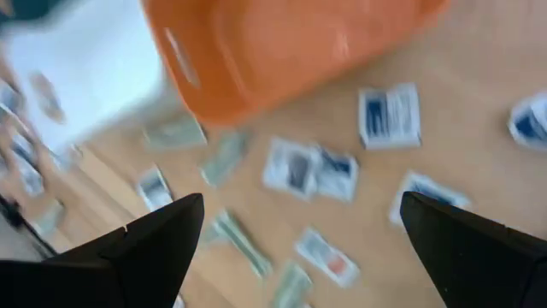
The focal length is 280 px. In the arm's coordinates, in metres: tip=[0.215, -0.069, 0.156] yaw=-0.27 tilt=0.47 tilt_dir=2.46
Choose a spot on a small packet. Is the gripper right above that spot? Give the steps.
Small packet: pixel (321, 255)
Spot straight below the gripper: (359, 147)
Error right in the image ≈ -0.032 m
Error up in the image ≈ -0.115 m
Image right, in the arm's axes = (cos(yaw), sin(yaw)) = (cos(-0.27), sin(-0.27)) = (0.964, -0.267)
Image up, in the arm's axes = (-sin(yaw), cos(yaw)) = (0.267, 0.964)
Move = error right × image right + error up × image up = -0.032 × (0.964, -0.267) + (-0.115) × (0.267, 0.964) = (-0.062, -0.102) m
New position = tip + move = (0.215, -0.069) + (-0.062, -0.102) = (0.153, -0.171) m
Distance to move = √((-0.062)² + (-0.102)²) = 0.119 m
Lined up (within 0.02 m)? 0.119 ≥ 0.02, so no
